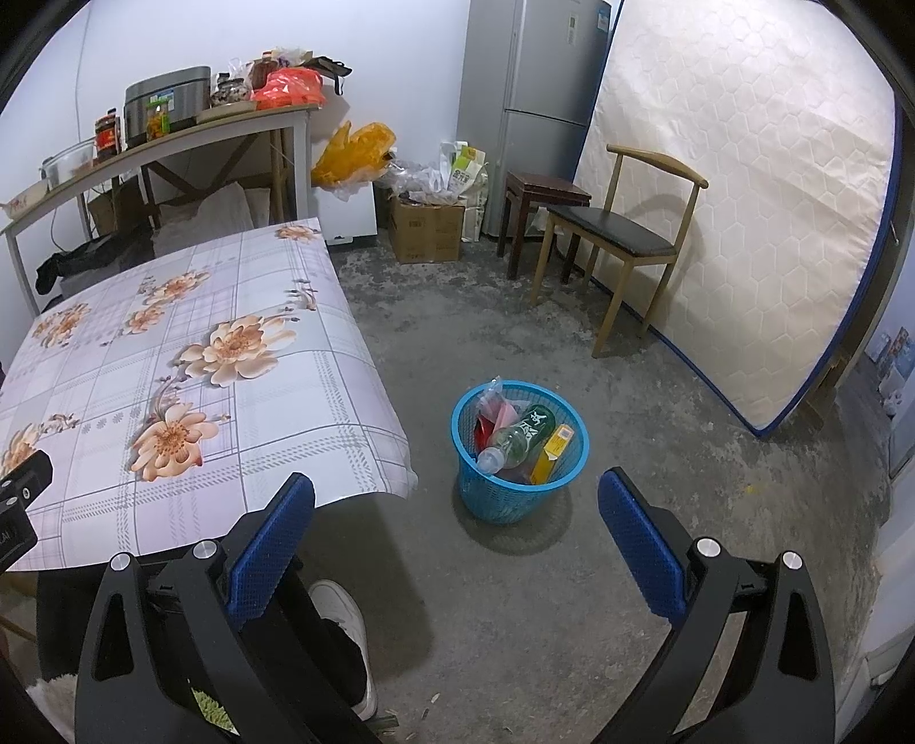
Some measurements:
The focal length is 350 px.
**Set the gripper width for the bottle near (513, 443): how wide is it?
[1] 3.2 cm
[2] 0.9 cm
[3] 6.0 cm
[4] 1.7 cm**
3

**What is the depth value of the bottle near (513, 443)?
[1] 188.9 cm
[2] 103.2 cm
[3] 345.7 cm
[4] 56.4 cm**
4

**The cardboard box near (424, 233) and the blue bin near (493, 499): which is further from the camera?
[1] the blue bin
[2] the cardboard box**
2

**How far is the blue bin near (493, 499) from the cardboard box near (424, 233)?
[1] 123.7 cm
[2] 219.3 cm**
1

